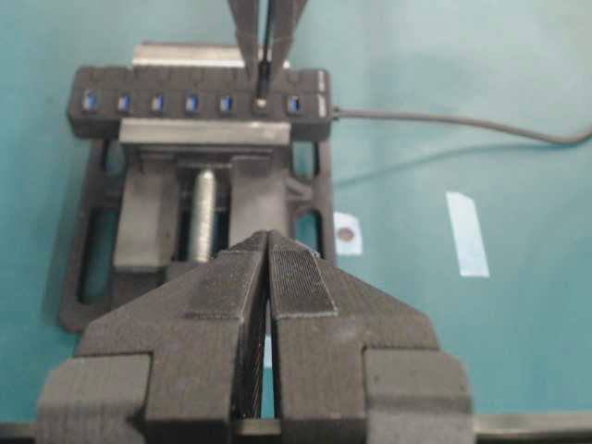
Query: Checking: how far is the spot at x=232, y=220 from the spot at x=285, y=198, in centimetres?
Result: 3.6 centimetres
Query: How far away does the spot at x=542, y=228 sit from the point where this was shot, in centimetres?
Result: 38.5 centimetres
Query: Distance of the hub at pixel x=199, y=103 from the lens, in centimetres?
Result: 35.6 centimetres
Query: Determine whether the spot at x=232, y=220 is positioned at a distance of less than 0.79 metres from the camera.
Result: yep
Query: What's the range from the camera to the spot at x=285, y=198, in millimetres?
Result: 360 millimetres
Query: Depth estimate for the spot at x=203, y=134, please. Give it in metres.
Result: 0.345 metres
